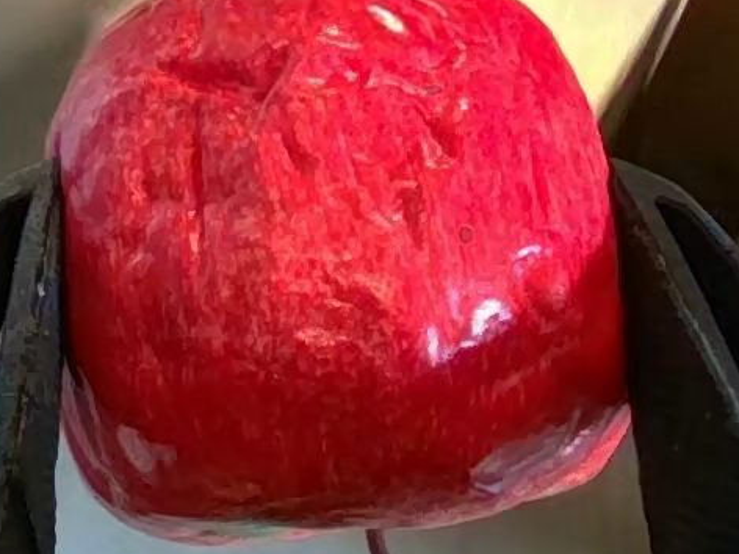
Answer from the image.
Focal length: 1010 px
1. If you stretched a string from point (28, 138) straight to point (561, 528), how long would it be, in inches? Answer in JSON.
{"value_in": 29.6}
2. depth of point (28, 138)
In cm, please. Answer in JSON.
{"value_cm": 121.1}
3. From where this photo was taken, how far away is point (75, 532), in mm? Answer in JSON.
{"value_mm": 943}
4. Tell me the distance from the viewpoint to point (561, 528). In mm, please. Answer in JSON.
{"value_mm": 1047}
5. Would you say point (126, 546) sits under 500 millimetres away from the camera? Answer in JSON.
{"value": false}
